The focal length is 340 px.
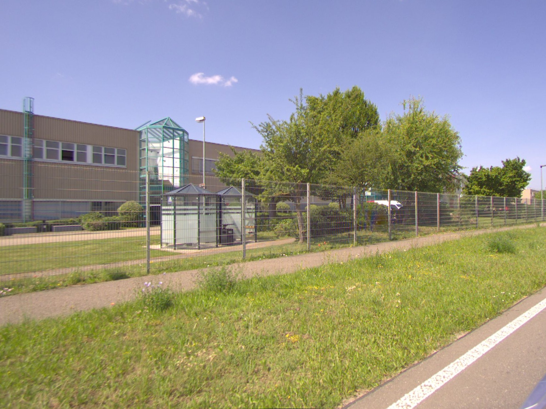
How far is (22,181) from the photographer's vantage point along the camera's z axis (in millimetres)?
31409

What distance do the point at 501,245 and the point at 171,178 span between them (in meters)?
38.9

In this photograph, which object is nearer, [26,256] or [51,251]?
[26,256]

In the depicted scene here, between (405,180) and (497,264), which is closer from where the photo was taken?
(497,264)

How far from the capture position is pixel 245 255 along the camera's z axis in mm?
9557

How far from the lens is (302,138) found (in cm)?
1121

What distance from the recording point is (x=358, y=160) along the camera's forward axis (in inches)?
642

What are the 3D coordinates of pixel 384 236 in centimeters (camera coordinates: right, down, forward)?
(488, 135, 1453)

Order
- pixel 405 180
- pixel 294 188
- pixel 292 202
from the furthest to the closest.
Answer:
pixel 405 180, pixel 294 188, pixel 292 202

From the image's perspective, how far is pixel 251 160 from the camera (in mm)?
22102

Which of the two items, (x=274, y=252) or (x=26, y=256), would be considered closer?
(x=274, y=252)

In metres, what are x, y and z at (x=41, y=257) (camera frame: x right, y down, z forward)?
(-8.39, 1.85, 12.73)

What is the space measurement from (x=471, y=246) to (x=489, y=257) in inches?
83.1

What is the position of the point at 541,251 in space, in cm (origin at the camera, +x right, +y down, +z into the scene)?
(798, 136, 972)

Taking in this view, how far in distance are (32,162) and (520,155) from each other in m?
57.0

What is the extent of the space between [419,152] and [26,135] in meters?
33.0

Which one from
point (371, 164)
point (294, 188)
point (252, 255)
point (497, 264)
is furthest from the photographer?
point (371, 164)

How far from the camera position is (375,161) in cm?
1597

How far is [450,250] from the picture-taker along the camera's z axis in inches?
403

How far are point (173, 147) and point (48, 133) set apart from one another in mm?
13308

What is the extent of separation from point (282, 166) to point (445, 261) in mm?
5568

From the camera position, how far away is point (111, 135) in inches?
1437

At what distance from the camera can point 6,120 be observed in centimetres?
3065
